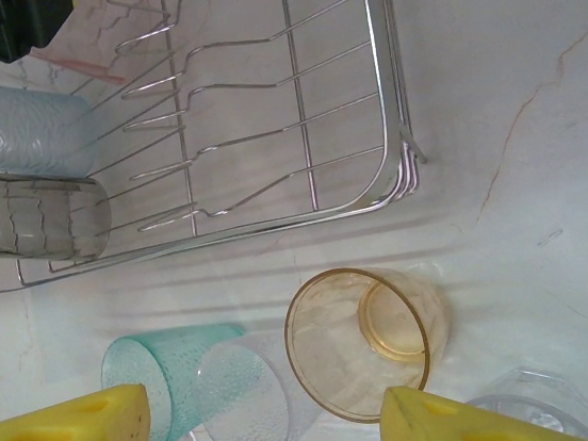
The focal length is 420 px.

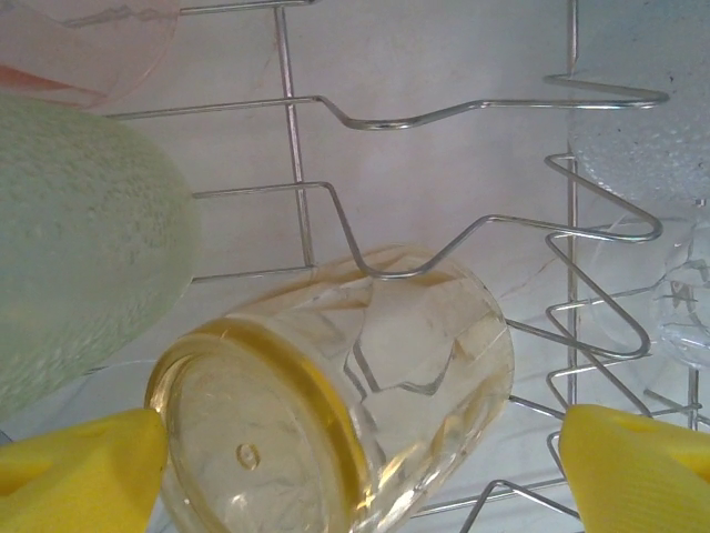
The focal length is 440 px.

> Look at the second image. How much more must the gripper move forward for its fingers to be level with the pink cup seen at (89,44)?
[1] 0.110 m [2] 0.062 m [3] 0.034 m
1
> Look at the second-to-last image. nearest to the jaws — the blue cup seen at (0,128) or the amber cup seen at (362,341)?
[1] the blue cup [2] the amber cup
2
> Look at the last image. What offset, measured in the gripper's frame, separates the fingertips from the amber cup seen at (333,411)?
left: 0.005 m; up: 0.015 m; back: 0.010 m
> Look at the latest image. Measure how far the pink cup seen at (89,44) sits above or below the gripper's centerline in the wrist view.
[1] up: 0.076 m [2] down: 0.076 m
1
